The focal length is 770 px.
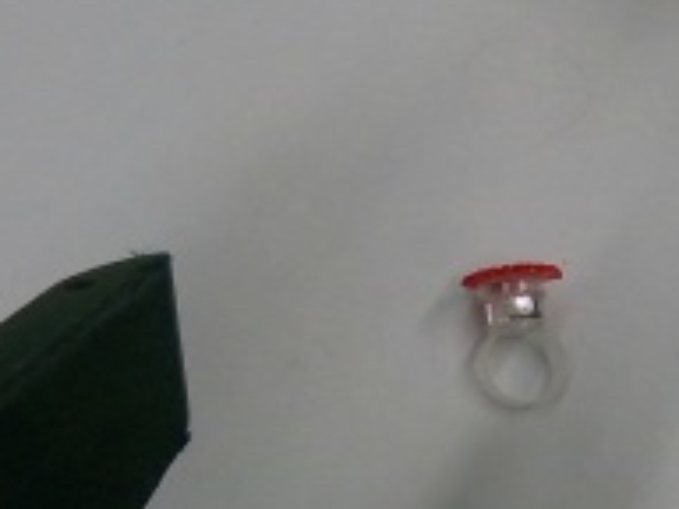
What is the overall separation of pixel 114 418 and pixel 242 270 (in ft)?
0.397

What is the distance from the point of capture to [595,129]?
220 millimetres

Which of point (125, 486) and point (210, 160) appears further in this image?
point (210, 160)

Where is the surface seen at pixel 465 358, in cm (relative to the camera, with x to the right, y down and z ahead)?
(3.1, 2.5, 18.6)

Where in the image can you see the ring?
(511, 319)

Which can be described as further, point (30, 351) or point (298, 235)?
point (298, 235)

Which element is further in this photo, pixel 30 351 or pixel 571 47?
pixel 571 47

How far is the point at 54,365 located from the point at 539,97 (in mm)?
186

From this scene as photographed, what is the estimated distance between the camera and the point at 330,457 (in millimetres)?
176

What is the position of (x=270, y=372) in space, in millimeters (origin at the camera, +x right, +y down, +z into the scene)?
(-15, 27, 186)

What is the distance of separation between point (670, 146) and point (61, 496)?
0.197m

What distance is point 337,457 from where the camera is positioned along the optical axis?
17.6 cm

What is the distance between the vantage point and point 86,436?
7.5 cm

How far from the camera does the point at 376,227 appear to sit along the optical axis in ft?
0.671

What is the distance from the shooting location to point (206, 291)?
0.645 feet

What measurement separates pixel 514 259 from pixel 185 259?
0.273 ft

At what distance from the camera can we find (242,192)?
0.691 feet

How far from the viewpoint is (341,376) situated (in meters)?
0.185
